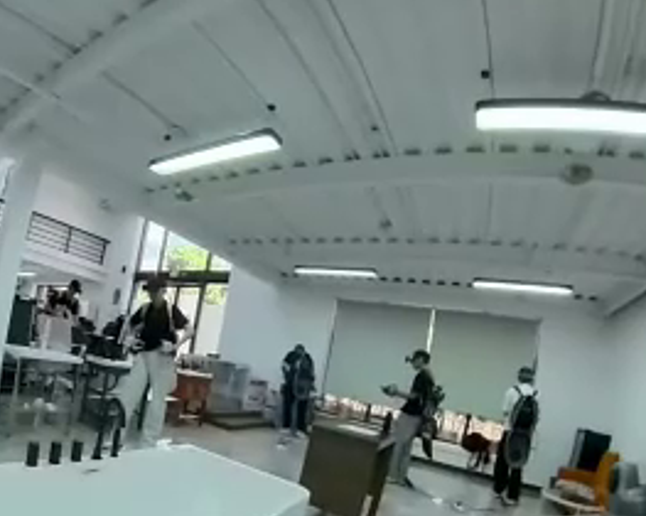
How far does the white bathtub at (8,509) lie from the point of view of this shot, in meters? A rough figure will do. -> About 0.56 m from the camera.
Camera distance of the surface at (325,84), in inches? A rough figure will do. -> Estimated at 100 in.
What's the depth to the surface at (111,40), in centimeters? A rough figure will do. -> Close to 192 cm.
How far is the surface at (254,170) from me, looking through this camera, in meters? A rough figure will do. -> I'd estimate 3.72 m.
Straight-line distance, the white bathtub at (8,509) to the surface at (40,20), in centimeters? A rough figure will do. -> Best guess: 267 cm.
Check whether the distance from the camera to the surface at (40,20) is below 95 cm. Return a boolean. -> False
